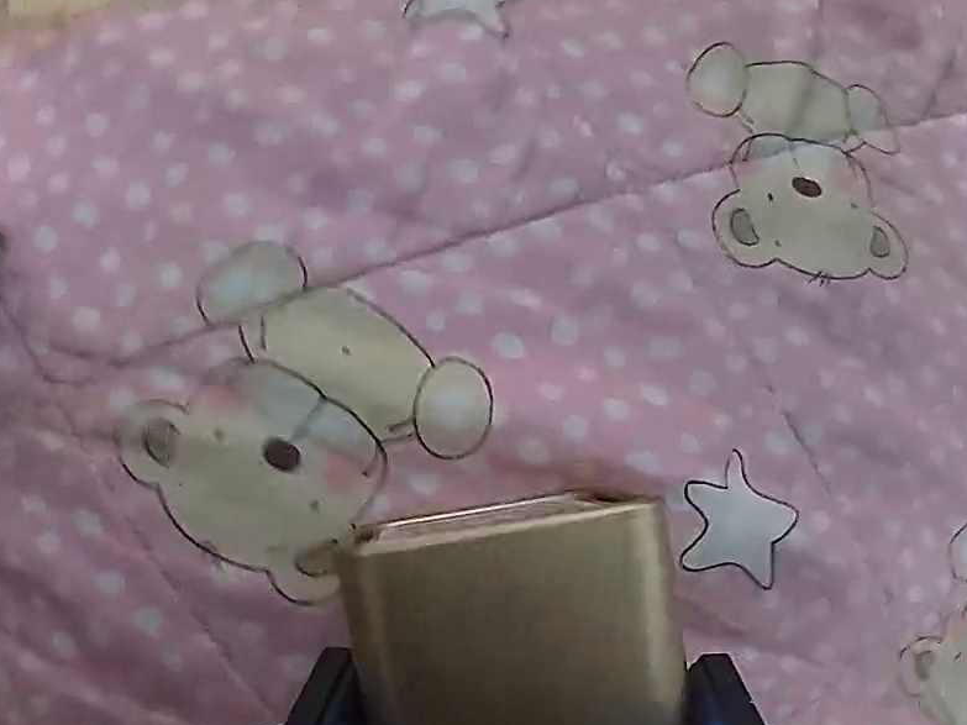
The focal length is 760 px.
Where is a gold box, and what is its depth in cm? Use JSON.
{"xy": [526, 686], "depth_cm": 10.6}
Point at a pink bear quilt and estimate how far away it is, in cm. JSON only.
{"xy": [650, 130], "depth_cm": 15.0}
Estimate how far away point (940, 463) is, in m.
0.167
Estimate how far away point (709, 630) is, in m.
0.152
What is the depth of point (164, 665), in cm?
13.0
